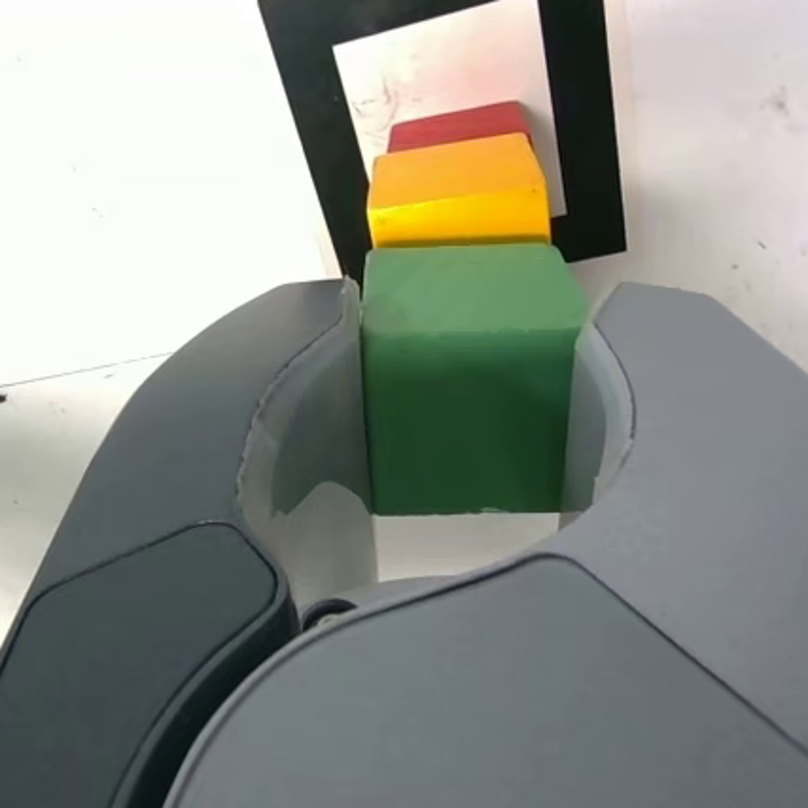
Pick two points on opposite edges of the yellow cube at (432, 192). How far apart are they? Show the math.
Real span ≈ 4.1 cm
Endpoints: (369, 195), (546, 187)
Apparent span = √((546 - 369)² + (195 - 187)²) = 177 px
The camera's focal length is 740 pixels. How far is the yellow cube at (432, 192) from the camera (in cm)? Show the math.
Depth = focal length × real span / apparent span = 740 × 4.1 / 177 = 17.1 cm
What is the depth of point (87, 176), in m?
0.252
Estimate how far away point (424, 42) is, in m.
0.221
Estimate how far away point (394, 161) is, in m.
0.193
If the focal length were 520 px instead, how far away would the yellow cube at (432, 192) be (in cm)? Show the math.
Depth = focal length × real span / apparent span = 520 × 4.1 / 177 = 12.0 cm
